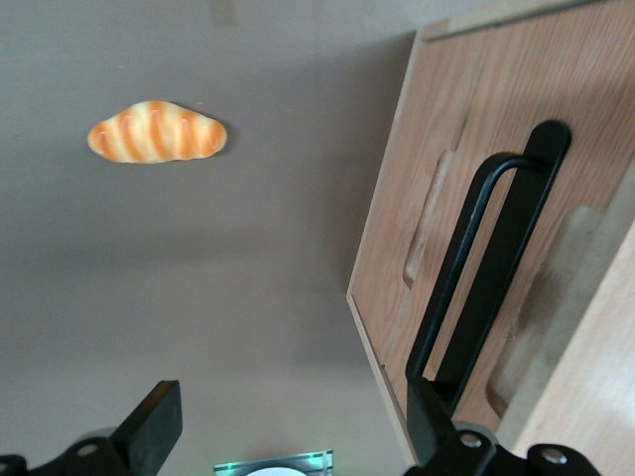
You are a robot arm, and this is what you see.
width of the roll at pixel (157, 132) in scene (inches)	2.5
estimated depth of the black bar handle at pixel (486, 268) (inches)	9.5
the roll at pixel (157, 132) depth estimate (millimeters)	387
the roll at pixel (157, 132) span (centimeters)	13.6
